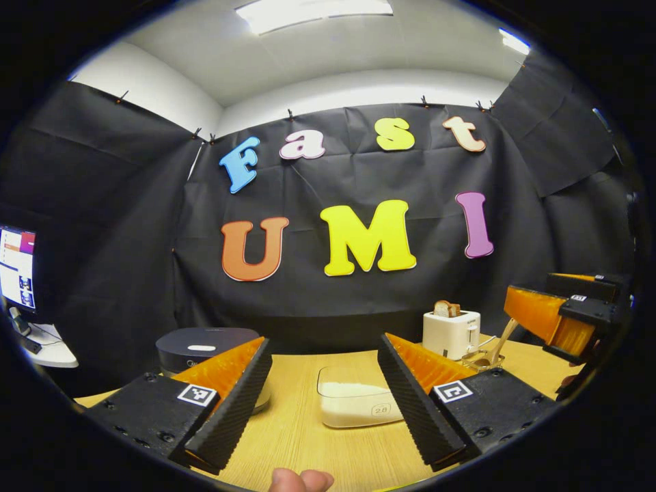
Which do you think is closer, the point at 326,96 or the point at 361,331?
the point at 361,331

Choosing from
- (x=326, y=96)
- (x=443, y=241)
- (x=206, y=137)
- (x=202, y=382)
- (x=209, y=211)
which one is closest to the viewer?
(x=202, y=382)

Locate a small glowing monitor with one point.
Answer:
(17, 268)

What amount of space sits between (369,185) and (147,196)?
102.4 centimetres

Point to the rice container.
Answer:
[355,404]

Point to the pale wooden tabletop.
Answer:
[294,437]

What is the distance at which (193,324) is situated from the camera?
31.81 inches

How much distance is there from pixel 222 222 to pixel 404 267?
81.2 centimetres

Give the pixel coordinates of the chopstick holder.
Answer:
[484, 358]

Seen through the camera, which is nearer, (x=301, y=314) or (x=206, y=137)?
(x=301, y=314)

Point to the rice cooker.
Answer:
(201, 348)

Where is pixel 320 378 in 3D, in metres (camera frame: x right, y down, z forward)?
(-0.020, 0.423, 0.506)

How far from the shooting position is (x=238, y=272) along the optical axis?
823 millimetres

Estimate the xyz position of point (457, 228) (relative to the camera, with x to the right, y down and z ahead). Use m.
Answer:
(0.470, -0.073, 0.685)

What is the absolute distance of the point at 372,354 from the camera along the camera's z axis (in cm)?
67.0

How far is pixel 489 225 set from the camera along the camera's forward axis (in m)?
0.67

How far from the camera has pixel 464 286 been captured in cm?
66.6

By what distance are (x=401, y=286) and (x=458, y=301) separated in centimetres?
23.5

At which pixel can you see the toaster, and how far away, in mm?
[451,333], 472 mm

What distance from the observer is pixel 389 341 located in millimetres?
127

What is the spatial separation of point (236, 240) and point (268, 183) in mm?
328

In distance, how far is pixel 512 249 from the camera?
0.61 m

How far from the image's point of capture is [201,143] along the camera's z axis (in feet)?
3.46
